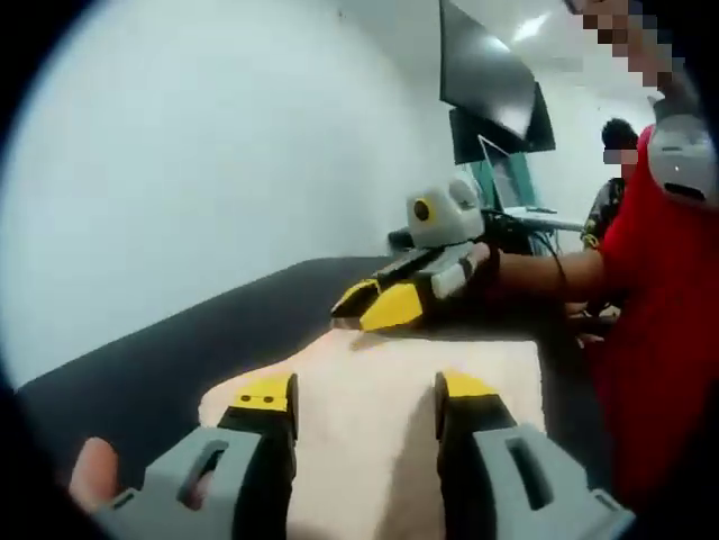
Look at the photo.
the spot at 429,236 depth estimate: 26 cm
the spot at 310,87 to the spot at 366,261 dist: 76 cm
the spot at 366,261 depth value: 66 cm
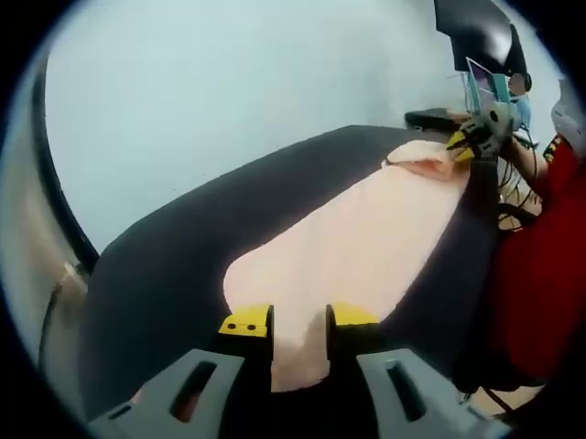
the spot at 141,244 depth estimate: 34 cm
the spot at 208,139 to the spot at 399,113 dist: 126 cm
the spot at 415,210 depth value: 23 cm
